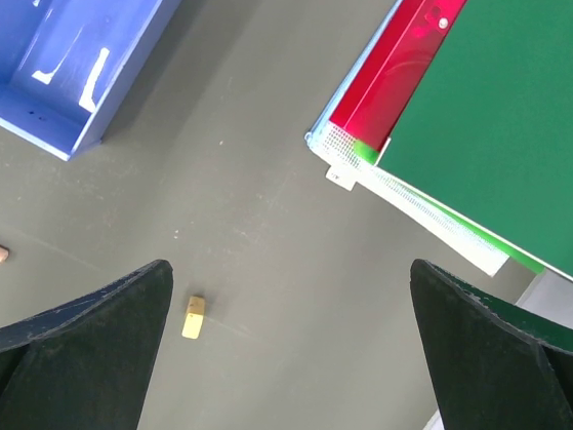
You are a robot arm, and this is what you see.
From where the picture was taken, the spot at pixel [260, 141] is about 33 centimetres away.
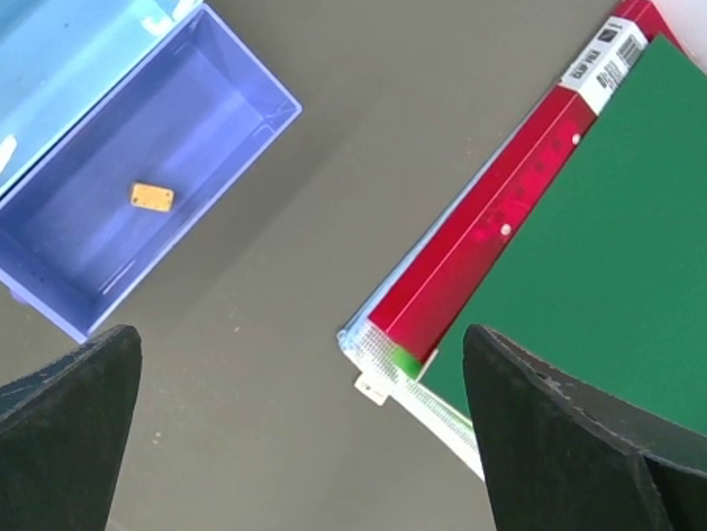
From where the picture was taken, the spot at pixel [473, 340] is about 14 centimetres away.
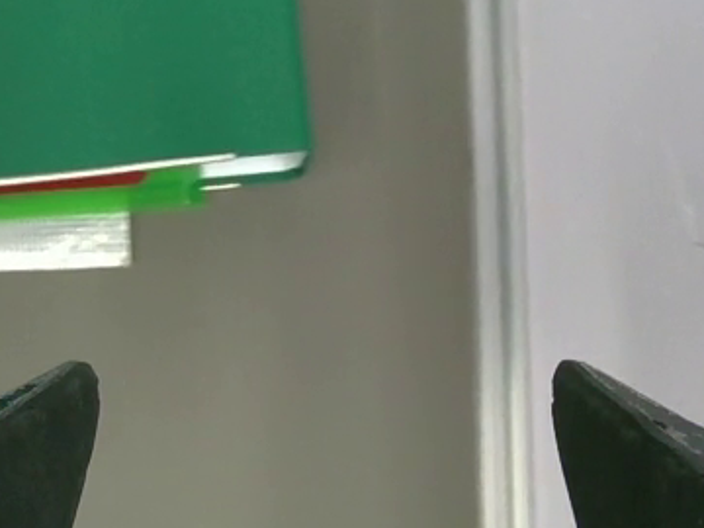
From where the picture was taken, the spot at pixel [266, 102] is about 38 centimetres away.
